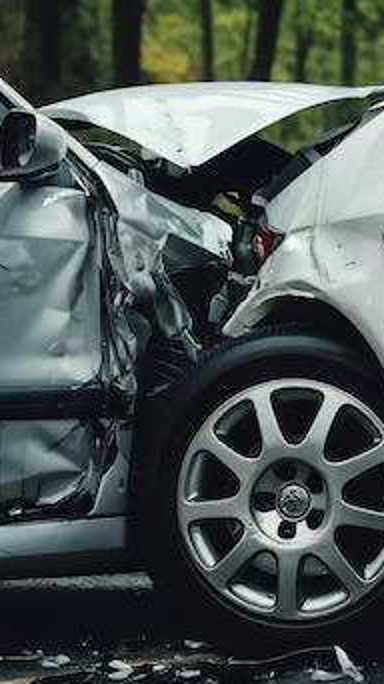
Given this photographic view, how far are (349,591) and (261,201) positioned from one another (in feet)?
3.90

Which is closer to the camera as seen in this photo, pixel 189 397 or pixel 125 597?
pixel 189 397

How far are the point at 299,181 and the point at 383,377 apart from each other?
26.7 inches

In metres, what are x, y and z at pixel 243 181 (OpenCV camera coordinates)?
(0.15, -0.47, 6.21)

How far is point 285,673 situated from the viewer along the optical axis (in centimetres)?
506

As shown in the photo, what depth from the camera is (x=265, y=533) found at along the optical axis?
5129mm

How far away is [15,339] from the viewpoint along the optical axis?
514 centimetres

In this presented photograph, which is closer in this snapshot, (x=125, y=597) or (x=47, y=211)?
(x=47, y=211)

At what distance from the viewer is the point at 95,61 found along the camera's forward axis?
77.2 ft

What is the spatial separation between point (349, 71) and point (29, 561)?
29896mm

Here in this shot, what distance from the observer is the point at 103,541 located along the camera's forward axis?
17.2 feet

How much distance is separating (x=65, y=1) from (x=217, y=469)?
60.4ft

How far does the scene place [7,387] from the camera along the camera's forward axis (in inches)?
201

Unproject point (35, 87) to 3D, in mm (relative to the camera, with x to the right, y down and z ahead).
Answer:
(-1670, -2710, 22511)

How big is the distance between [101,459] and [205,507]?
30cm

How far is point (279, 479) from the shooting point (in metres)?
5.16

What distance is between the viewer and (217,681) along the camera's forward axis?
4.98 m

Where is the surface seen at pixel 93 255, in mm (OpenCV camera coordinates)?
(-247, -217, 5301)

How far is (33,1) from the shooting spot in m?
22.8

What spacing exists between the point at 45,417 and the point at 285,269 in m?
0.71
